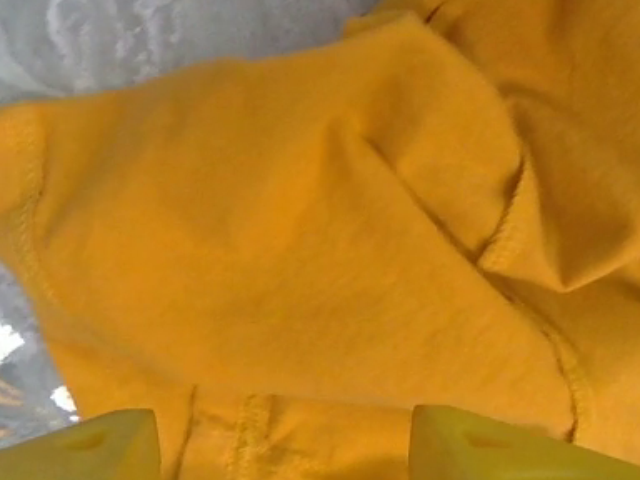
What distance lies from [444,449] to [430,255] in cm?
9.5

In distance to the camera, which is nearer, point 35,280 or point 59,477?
point 59,477

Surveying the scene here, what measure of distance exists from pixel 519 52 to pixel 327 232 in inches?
3.15

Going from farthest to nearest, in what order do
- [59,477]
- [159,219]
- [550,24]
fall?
[550,24] > [159,219] > [59,477]

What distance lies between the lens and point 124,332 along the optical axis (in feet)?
0.551

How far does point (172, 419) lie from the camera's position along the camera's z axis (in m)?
0.201

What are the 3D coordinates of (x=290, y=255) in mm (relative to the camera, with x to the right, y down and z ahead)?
(-8, 4, 168)

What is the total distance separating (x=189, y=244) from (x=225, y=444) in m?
0.074

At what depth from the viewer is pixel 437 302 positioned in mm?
170

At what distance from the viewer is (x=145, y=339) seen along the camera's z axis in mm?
168

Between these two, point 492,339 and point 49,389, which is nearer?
point 492,339

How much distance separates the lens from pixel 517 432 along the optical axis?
83 millimetres

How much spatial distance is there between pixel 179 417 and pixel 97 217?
0.074 m

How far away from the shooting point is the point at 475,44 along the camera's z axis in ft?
0.631

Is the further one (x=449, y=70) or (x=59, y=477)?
(x=449, y=70)

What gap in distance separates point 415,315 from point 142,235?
0.072 meters

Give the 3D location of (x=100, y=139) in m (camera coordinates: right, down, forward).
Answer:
(-0.061, -0.028, 0.176)

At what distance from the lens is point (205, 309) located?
0.550 ft

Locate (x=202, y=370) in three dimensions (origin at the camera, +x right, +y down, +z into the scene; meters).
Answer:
(-0.031, 0.034, 0.173)

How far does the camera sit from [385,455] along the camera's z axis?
0.695ft

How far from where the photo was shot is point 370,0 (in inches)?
7.79

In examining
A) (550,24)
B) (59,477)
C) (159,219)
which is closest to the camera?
(59,477)
